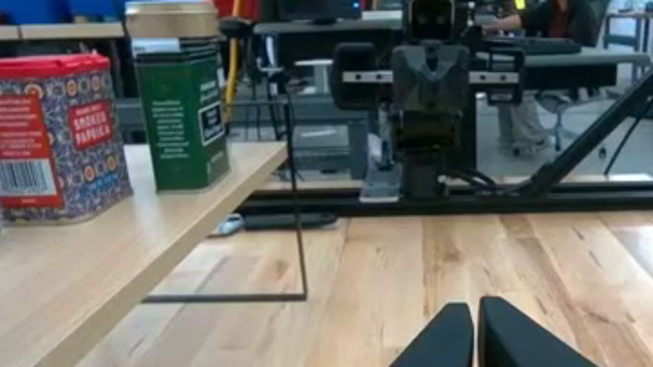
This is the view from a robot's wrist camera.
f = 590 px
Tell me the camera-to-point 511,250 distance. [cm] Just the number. 62.1
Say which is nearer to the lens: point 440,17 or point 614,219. point 440,17
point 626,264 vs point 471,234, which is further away point 471,234
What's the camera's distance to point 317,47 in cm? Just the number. 121.2
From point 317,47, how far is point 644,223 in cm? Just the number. 74.8
